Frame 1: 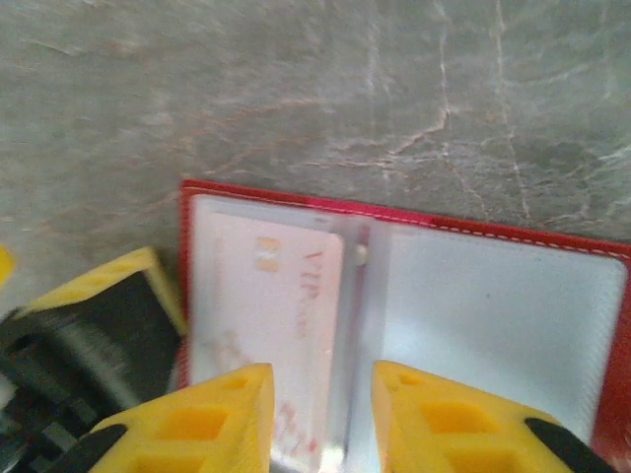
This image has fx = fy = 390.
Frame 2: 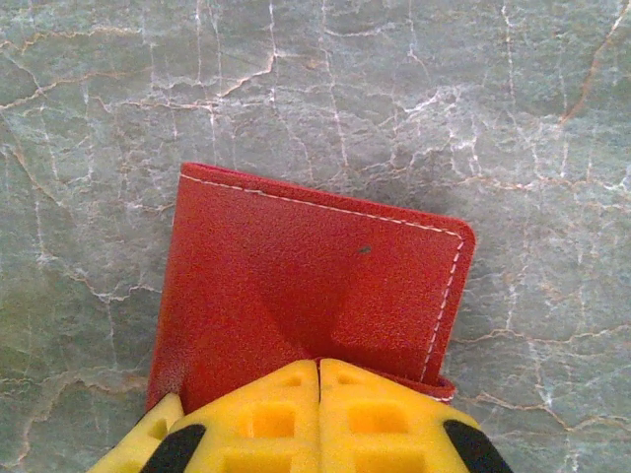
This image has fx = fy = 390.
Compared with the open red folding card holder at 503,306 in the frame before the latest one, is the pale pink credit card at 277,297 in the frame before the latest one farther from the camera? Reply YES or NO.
YES
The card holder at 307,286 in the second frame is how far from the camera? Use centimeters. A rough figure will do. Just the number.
10
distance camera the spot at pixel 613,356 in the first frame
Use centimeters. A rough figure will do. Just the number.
10
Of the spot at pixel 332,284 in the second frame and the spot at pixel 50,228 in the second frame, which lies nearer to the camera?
spot at pixel 332,284 in the second frame
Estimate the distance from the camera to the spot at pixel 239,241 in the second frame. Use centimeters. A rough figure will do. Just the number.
10
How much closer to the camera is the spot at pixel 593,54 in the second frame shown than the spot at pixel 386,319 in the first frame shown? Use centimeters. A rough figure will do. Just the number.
3
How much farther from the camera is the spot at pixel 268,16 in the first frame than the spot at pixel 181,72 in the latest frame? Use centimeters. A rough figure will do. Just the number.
2
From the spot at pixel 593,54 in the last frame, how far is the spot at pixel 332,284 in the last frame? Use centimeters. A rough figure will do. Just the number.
8
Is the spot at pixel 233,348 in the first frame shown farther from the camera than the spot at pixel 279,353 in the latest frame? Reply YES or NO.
YES
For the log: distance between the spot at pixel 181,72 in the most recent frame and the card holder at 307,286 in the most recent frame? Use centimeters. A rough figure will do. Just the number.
7
